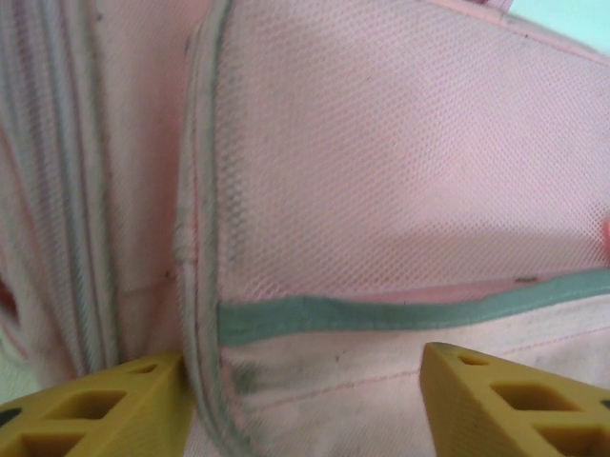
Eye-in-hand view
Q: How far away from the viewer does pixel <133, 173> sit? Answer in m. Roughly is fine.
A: 0.08 meters
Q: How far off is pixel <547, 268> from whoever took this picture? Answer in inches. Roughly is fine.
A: 5 inches
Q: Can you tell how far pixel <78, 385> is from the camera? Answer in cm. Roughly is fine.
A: 7 centimeters
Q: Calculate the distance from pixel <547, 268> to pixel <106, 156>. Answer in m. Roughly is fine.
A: 0.14 meters
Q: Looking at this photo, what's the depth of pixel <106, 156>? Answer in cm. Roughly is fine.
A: 8 centimeters
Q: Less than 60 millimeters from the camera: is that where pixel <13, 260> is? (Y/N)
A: N
